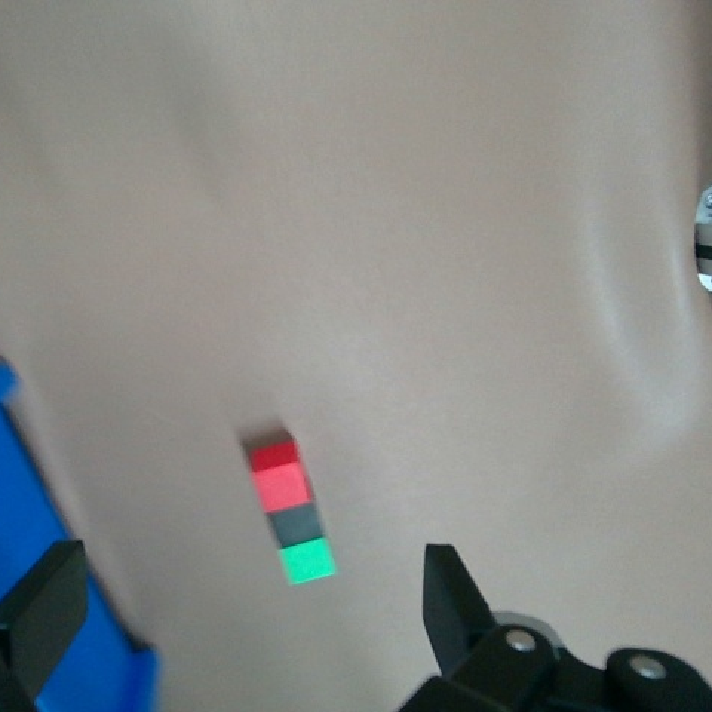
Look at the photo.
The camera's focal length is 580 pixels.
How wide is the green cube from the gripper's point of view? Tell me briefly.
roughly 3.8 centimetres

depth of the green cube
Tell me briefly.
Looks like 45.9 centimetres.

